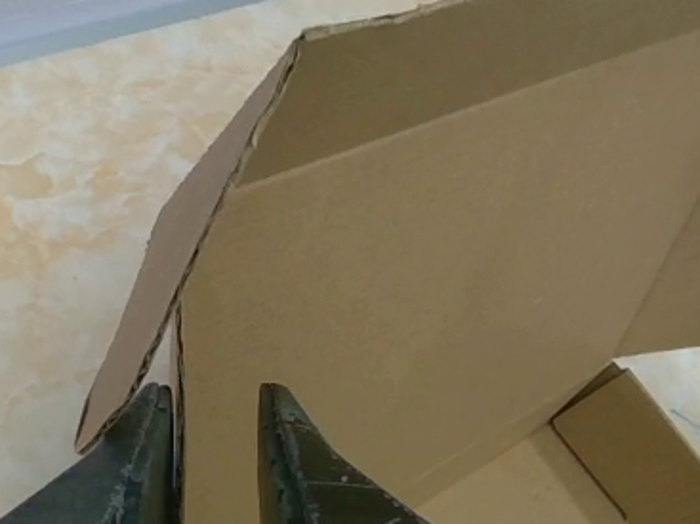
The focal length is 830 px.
Work out which of pixel column 258, row 73 and pixel column 628, row 397 is closer to the camera.
Options: pixel column 628, row 397 | pixel column 258, row 73
pixel column 628, row 397

Say whether pixel column 475, row 187 sits closer to the lens than pixel column 319, row 494 does.
Options: No | Yes
No

does pixel column 576, row 71 sit closer to the lens than pixel column 210, row 25 does
Options: No | Yes
Yes

What's the depth to pixel column 243, row 193?
Options: 0.06 meters | 0.16 meters | 0.10 meters
0.16 meters

Measure the straight-line distance from pixel column 576, row 71 to pixel column 210, row 25.
Options: 0.69 meters | 1.28 meters | 2.39 meters | 0.37 meters
0.37 meters

Length of the straight line joining pixel column 258, row 73 and pixel column 319, row 494?
Options: 0.29 meters | 0.46 meters
0.46 meters

